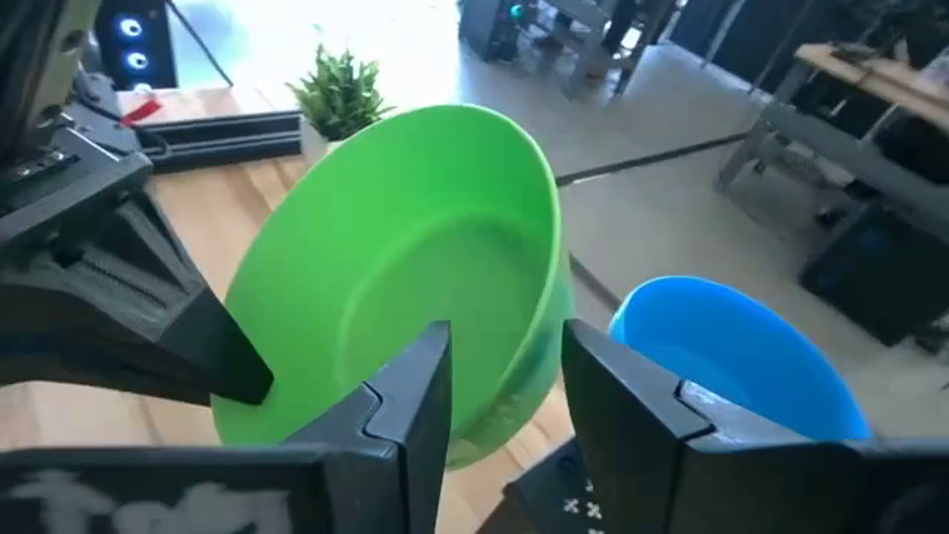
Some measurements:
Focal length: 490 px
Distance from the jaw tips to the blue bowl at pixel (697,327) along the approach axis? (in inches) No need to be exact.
6 in.

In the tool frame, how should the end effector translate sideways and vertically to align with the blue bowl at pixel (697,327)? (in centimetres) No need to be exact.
11 cm right, 7 cm down.

